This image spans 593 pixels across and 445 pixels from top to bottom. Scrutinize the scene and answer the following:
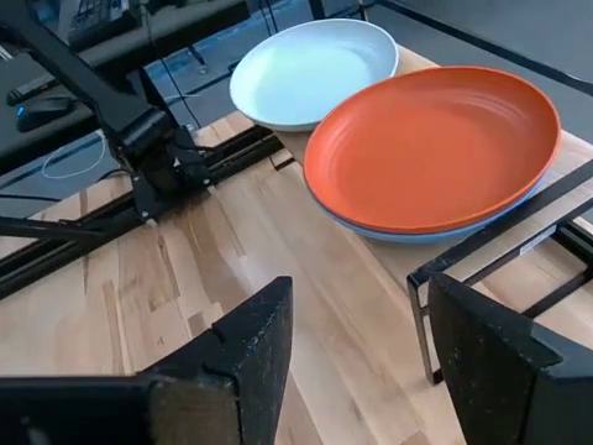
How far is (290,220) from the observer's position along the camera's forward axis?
57.2cm

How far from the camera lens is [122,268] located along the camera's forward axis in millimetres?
611

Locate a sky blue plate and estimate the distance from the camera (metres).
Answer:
(442,235), 0.257 metres

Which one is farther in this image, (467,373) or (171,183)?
(171,183)

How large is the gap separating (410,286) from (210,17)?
809 millimetres

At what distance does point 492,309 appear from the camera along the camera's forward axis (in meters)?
0.080

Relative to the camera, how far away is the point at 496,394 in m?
0.069

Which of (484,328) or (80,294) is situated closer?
(484,328)

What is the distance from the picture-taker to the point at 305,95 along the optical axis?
17.97 inches

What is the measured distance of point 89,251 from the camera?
0.661m

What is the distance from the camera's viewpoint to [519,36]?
7.147 feet

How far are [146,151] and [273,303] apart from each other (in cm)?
56.8

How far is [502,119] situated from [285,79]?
0.838 ft

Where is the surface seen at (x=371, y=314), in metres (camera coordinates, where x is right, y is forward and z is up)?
(0.083, 0.438, -0.101)

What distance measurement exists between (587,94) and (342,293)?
1917 mm

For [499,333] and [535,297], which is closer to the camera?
[499,333]

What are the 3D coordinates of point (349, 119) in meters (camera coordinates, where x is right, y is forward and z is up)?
(0.050, 0.378, 0.098)

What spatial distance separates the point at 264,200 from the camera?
61.7 centimetres
